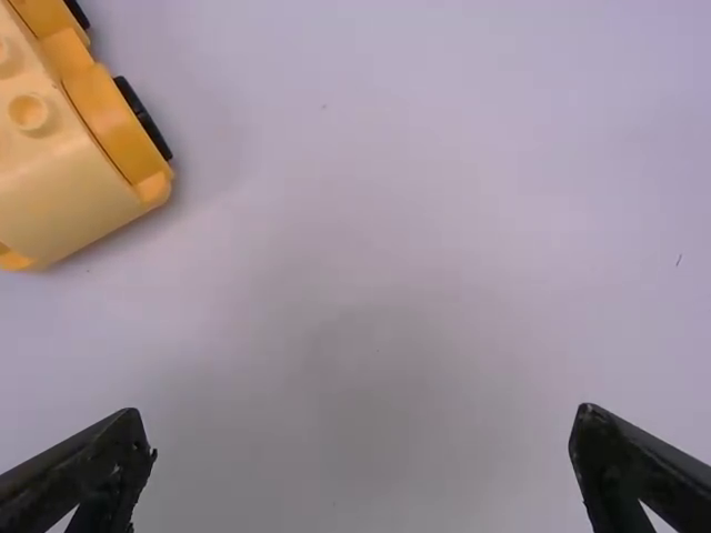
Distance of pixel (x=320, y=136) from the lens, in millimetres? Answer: approximately 157 millimetres
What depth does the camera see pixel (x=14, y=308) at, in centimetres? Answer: approximately 13.4 centimetres
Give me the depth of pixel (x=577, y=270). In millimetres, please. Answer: approximately 175 millimetres
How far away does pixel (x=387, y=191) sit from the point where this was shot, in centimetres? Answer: approximately 16.1 centimetres
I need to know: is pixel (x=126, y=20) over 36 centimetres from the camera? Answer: no
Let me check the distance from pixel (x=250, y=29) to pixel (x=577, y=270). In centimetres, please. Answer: approximately 15.4 centimetres
